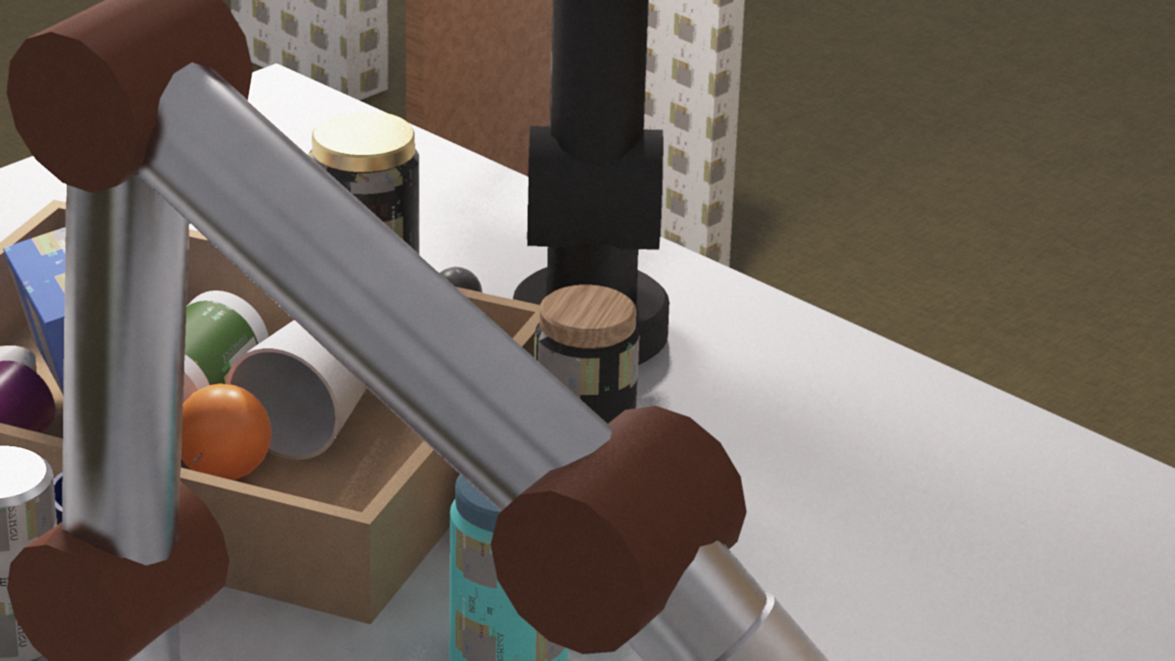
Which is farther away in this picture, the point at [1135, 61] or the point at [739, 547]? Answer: The point at [1135, 61].
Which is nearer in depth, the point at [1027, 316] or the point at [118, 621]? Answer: The point at [118, 621].
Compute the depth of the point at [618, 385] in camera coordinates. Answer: 1.99 m.
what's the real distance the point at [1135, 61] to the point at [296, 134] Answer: 2.44 m.
